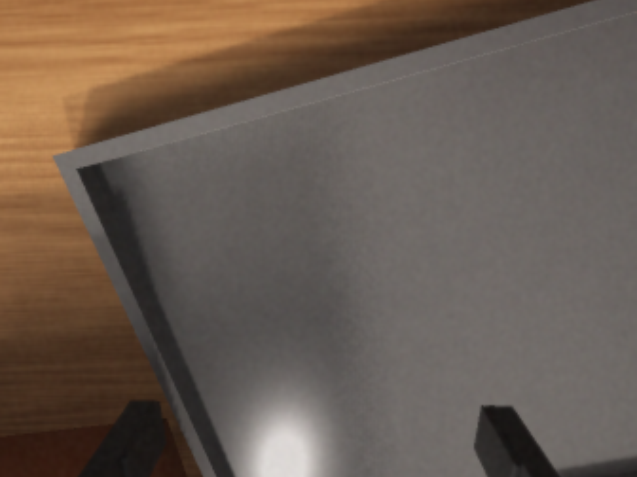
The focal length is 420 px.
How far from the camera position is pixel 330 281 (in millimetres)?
157

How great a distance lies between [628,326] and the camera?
6.42 inches

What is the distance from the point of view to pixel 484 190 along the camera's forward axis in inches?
5.83

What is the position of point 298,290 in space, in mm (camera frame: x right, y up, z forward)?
(-8, -21, 158)

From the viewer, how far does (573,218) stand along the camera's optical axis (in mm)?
151

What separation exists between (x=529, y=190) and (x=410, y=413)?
10.1cm

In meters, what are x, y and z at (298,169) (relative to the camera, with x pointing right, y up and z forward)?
(-0.007, 0.023, 0.145)

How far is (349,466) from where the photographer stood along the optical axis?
18.2cm

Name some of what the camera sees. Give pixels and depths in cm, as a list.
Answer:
- tray (467, 262): 15.5 cm

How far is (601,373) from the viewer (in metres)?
0.169

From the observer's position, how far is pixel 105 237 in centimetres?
14.1

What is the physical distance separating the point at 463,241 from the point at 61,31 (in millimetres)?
148

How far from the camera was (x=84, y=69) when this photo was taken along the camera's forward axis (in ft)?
0.456
